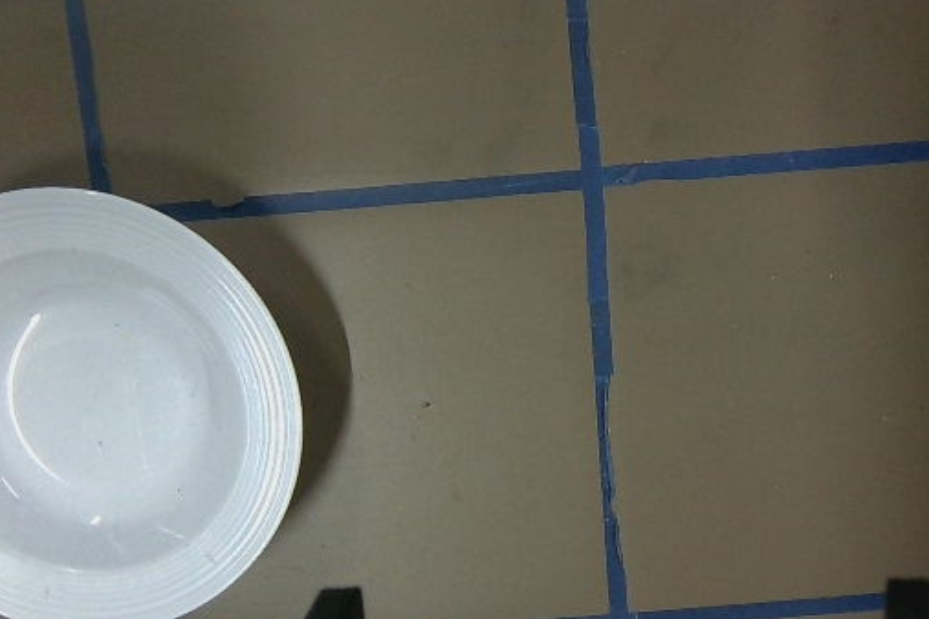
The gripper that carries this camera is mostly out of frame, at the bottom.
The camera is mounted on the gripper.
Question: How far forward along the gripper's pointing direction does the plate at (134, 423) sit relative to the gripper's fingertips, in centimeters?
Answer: Approximately 27.7 cm.

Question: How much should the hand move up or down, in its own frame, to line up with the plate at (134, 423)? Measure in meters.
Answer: Down 0.034 m.

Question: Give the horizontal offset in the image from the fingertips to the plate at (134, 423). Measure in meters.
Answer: Left 0.231 m.

